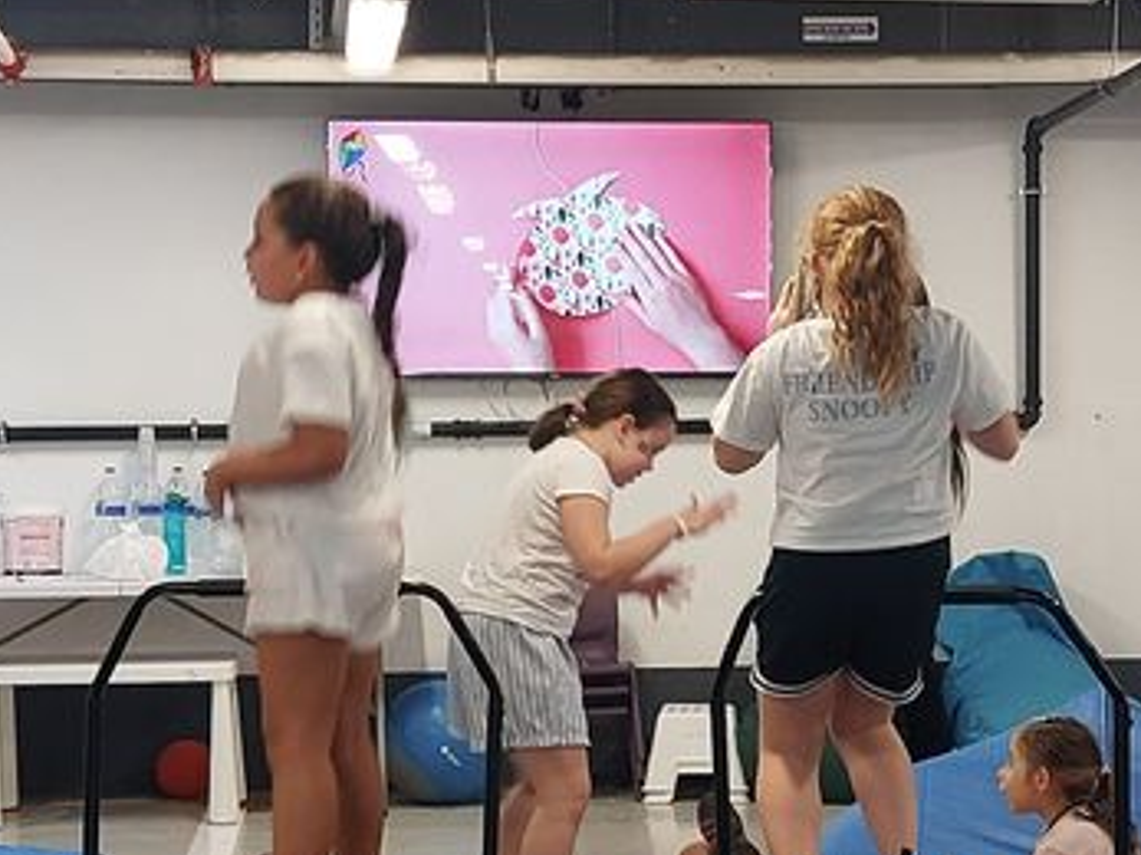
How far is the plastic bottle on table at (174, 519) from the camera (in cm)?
907.8
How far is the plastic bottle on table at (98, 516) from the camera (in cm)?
928.9
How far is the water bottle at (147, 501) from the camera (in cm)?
913.3
